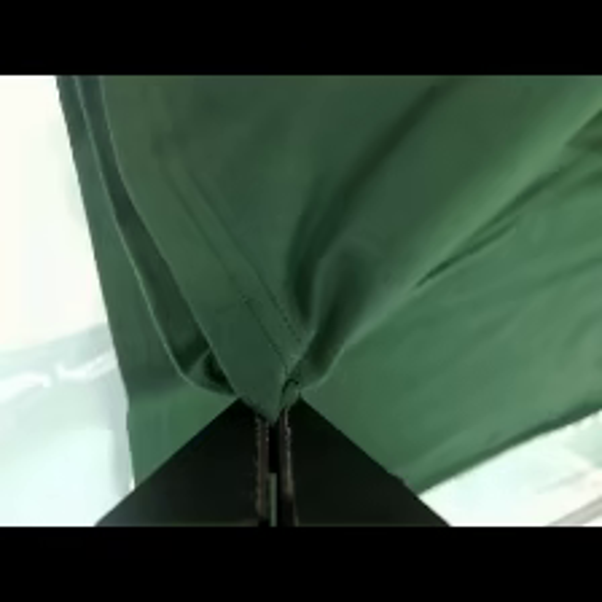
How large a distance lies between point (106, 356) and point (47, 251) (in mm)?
53

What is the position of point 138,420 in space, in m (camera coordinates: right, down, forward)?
(-0.062, 0.047, 0.280)

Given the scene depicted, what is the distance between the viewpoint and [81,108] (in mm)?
207

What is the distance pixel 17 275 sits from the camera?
225 mm

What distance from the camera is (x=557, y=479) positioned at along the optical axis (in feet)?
1.723

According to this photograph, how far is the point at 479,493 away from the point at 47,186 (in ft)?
1.249

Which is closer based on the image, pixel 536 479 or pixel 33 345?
pixel 33 345

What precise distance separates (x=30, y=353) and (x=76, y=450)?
55 millimetres

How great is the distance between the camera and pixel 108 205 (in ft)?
0.744

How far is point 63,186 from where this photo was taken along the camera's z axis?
218 mm

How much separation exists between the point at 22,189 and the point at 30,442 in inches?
4.23

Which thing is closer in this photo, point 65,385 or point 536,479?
point 65,385

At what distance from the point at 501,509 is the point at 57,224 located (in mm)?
417

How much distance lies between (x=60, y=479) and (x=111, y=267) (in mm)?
102

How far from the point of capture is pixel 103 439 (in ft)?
0.918

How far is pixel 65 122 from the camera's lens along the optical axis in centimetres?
20.7

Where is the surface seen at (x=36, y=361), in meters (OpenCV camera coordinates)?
(-0.093, 0.019, 0.245)

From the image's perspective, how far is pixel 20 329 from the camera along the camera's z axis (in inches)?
9.27

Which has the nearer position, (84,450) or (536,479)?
(84,450)

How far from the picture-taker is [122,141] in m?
0.214

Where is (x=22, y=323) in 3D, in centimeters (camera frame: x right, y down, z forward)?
(-9.4, 0.4, 23.5)
